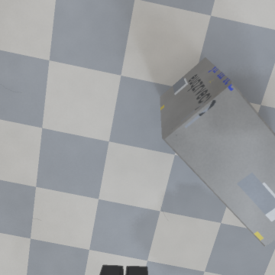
<question>I want the one farther from the camera, the box seen at (237, 153) or the spot at pixel (210, 195).
Options: the box seen at (237, 153) | the spot at pixel (210, 195)</question>
<answer>the spot at pixel (210, 195)</answer>
<question>I want the one farther from the camera, the spot at pixel (272, 185) or the spot at pixel (129, 264).
Options: the spot at pixel (272, 185) | the spot at pixel (129, 264)</question>
<answer>the spot at pixel (129, 264)</answer>
<question>Please verify whether the lens is less than 200 mm from the spot at pixel (214, 244).
Options: No | Yes</question>
<answer>No</answer>
